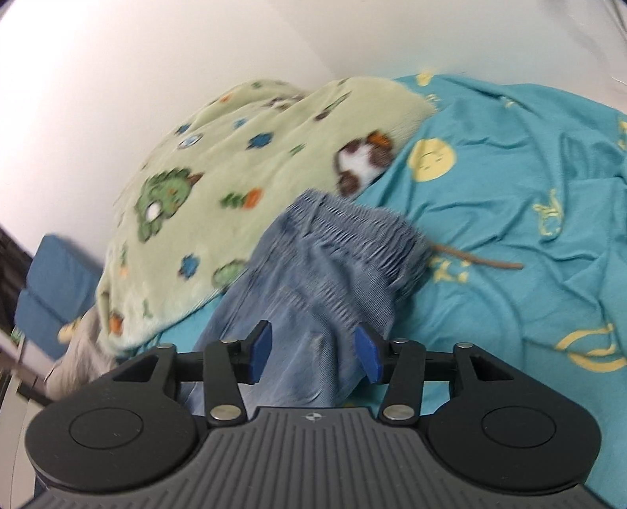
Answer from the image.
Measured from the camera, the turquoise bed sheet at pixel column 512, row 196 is 0.218 m away.
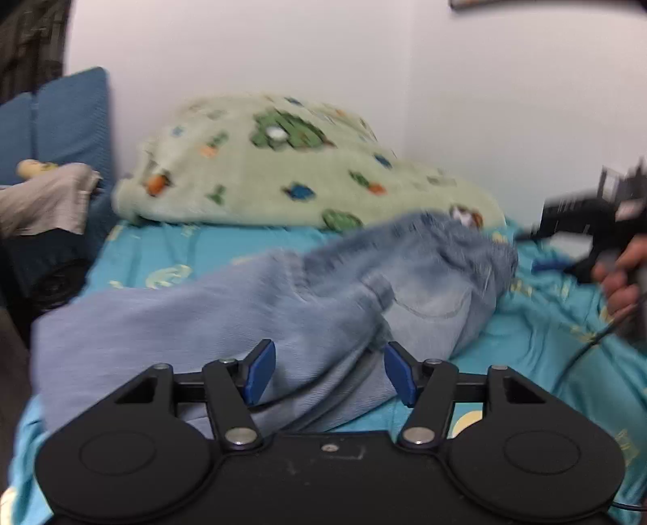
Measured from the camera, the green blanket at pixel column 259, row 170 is 0.548 m away.
